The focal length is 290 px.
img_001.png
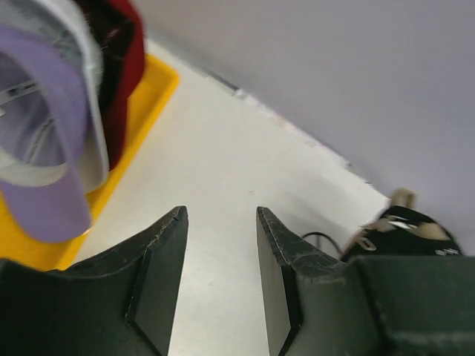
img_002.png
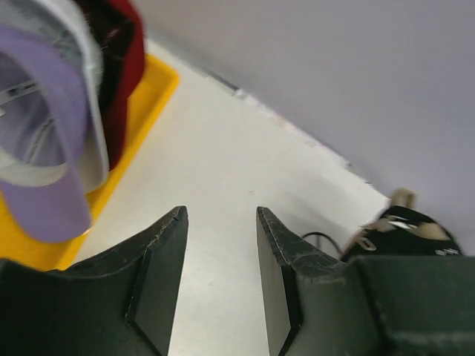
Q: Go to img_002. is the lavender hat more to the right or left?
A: left
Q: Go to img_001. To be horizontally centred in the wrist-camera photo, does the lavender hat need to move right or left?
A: right
